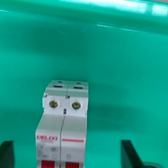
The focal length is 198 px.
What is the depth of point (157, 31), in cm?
17.4
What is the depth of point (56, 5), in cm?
14.8
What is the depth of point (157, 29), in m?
0.169
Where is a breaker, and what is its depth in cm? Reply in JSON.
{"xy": [62, 134], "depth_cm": 13.8}
